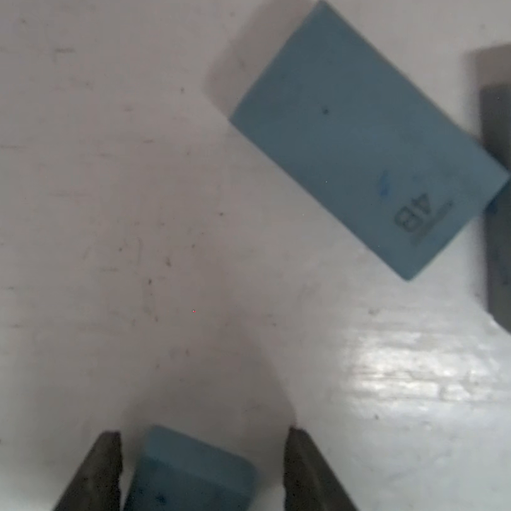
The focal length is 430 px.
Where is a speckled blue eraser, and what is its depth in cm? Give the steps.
Pixel: (333, 113)
Edge pixels: (274, 58), (461, 228)
Size in the image = √((461 − 274)² + (228 − 58)²) = 253 px
Physical size ≈ 4.2 cm
Depth = focal length × physical size / size in the image = 430 × 4.2 / 253 = 7.1 cm
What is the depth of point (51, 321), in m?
0.10
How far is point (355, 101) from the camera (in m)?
0.07
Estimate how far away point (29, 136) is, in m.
0.09
